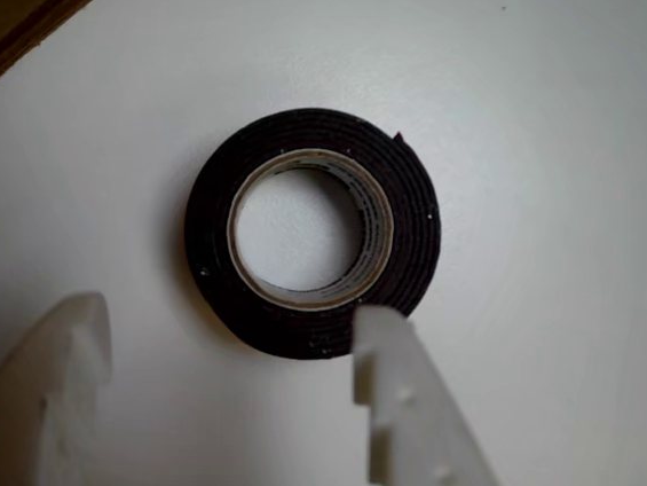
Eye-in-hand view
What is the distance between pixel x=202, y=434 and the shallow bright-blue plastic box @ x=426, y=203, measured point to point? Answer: Not found.
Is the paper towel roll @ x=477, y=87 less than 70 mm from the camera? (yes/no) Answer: Not in the image.
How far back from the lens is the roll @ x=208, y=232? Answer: Around 152 mm.
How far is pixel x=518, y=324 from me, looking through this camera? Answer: Around 193 mm.
